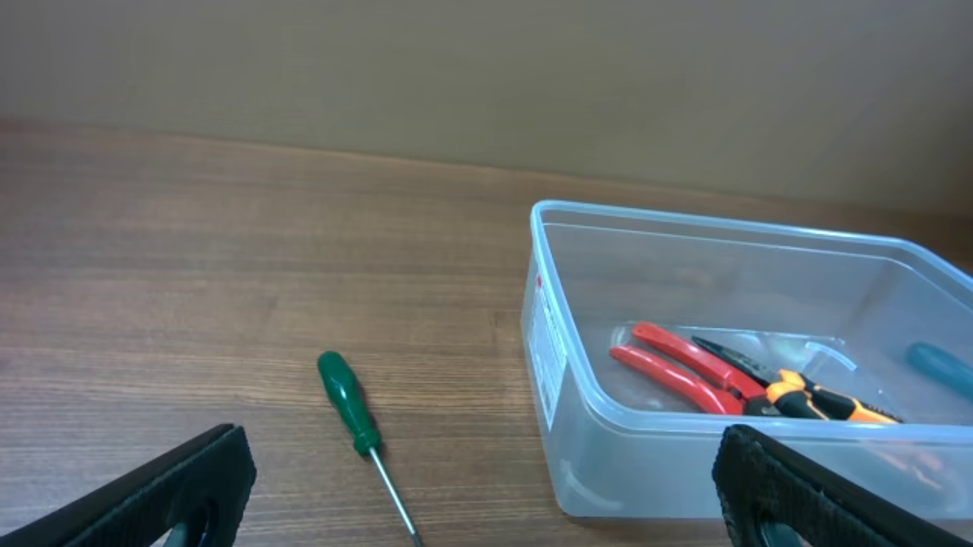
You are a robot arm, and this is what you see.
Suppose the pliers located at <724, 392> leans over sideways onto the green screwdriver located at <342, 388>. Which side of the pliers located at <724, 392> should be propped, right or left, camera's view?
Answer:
left
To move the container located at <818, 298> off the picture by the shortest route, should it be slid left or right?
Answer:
right
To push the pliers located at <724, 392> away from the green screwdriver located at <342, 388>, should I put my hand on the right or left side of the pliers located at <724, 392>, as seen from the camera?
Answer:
left
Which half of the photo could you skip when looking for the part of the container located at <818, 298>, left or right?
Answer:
left
